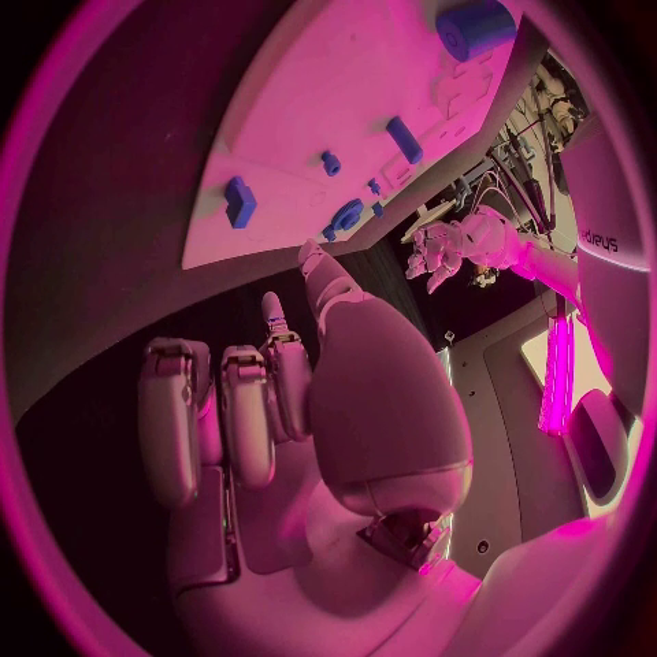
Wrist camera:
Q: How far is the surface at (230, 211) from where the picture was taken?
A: approximately 111 millimeters
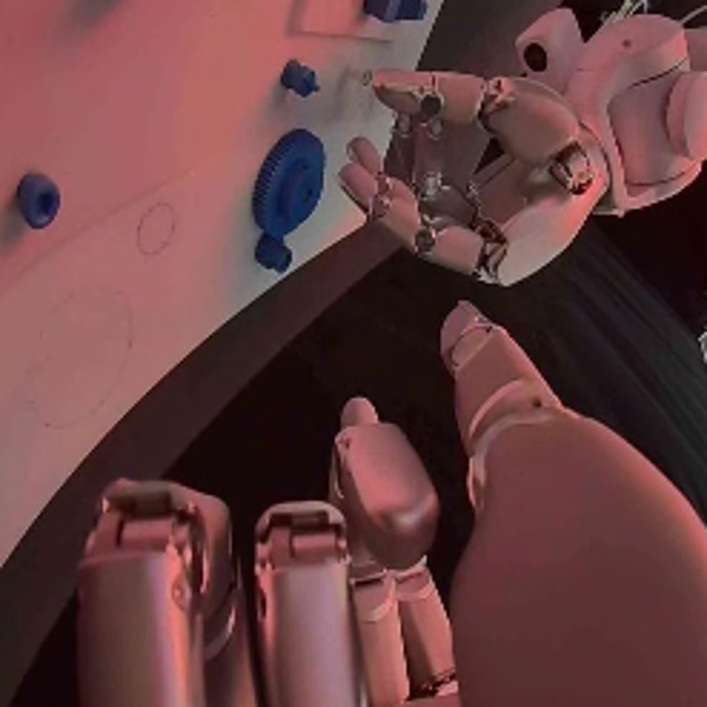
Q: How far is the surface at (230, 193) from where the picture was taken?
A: approximately 225 millimeters
